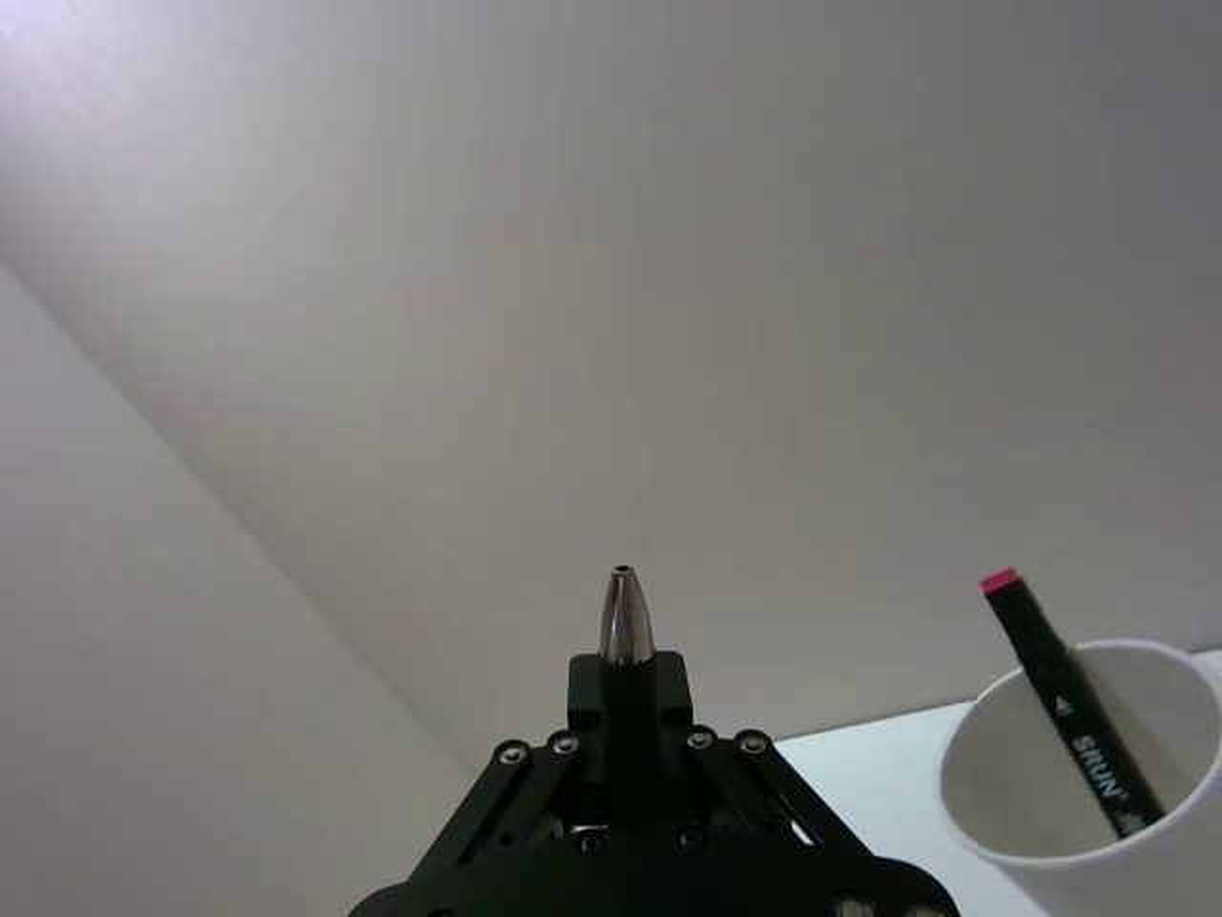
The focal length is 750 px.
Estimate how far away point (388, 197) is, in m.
0.467
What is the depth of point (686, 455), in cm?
46.5
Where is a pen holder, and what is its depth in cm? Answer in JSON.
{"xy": [1020, 807], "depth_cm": 25.3}
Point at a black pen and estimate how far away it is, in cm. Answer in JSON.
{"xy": [1096, 749], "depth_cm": 24.0}
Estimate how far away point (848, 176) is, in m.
0.330
